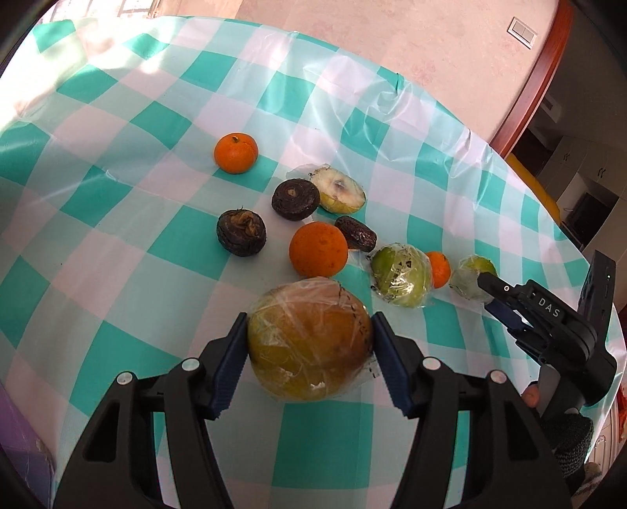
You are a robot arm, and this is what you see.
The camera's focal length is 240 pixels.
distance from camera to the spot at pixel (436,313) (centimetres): 21
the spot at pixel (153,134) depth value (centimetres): 17
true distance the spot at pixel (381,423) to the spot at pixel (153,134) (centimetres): 30
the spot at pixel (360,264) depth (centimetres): 22
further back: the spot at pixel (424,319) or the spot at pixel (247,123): spot at pixel (247,123)
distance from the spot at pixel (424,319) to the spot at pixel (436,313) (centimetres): 2
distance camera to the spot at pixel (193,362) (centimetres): 7
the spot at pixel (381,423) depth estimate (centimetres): 12
